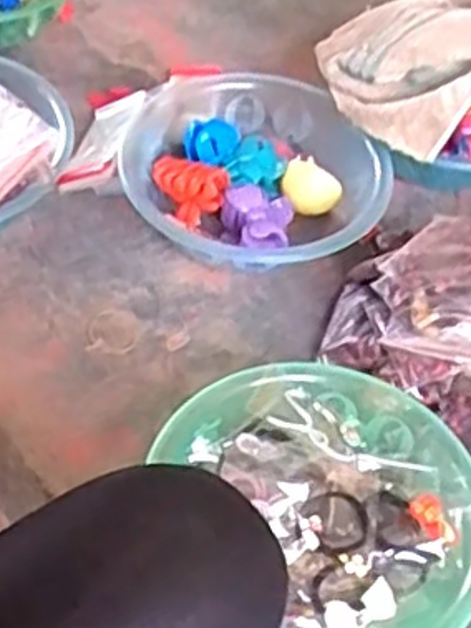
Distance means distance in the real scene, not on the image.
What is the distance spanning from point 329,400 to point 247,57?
0.507m

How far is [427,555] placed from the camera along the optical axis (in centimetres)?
64.1

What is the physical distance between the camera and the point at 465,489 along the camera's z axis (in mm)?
677

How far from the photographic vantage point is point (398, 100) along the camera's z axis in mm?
873

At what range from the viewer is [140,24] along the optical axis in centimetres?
107.2

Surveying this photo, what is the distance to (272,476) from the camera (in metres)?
0.662

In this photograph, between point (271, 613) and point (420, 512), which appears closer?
point (271, 613)

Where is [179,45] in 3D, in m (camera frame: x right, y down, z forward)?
(-0.064, -0.296, 1.073)

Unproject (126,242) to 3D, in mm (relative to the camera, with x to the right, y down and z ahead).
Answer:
(-101, -65, 872)

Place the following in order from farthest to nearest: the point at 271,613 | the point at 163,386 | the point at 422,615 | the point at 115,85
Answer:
the point at 115,85 > the point at 163,386 > the point at 422,615 > the point at 271,613

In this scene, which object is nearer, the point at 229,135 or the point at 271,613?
the point at 271,613

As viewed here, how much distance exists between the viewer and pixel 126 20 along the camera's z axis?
107.3 centimetres

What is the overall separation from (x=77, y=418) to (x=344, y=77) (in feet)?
1.312

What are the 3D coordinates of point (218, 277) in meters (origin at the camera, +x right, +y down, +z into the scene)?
(-0.017, -0.032, 0.857)

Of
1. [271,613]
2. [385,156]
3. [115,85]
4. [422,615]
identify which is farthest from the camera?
[115,85]

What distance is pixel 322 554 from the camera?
2.038 feet

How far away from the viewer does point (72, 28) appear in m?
1.056

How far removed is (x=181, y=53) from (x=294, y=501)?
0.605 m

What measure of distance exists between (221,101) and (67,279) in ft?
0.780

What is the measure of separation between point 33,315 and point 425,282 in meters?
0.329

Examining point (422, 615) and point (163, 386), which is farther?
point (163, 386)

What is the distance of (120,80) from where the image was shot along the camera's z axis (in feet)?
3.270

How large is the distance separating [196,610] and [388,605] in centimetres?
25.4
